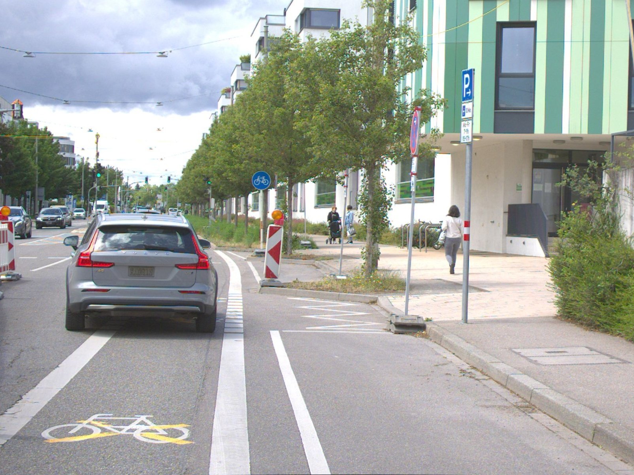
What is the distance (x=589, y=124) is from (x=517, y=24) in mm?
3677

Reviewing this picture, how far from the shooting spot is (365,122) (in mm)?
25890

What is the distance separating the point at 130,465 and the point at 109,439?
1.00m

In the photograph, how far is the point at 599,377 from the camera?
12.3m

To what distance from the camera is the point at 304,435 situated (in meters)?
9.61

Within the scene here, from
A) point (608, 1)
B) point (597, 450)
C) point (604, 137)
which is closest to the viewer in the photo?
point (597, 450)

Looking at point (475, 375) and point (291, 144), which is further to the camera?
point (291, 144)

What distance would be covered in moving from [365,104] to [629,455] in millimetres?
17208

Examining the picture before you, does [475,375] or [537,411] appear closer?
[537,411]

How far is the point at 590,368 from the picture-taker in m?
13.0

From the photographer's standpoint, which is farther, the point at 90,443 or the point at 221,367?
the point at 221,367

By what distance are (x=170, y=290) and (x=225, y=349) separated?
0.95 meters

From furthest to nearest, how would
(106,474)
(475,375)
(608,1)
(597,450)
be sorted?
(608,1) > (475,375) > (597,450) > (106,474)

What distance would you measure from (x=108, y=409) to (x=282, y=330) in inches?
288

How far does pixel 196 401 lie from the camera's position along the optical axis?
1135 centimetres

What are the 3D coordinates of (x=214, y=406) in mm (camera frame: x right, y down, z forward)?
(-829, 1364, 11063)

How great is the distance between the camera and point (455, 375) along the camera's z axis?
13.4m

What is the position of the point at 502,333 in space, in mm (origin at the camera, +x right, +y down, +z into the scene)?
(2272, 1173, 16595)

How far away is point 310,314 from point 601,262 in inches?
205

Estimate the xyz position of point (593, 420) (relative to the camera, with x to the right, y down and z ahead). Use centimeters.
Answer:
(200, 131, 977)

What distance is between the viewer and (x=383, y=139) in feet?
84.2

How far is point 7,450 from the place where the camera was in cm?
891

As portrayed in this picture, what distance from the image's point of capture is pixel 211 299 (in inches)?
623
